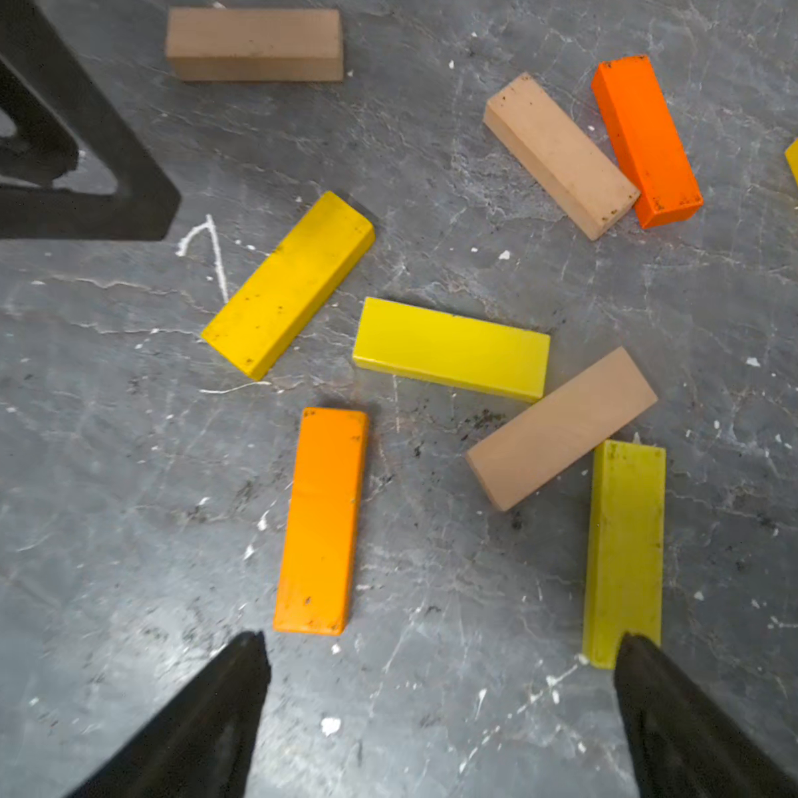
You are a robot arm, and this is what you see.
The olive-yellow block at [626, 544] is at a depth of 0.195 meters.
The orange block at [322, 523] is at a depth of 0.190 meters.
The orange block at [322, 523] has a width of 0.030 meters.
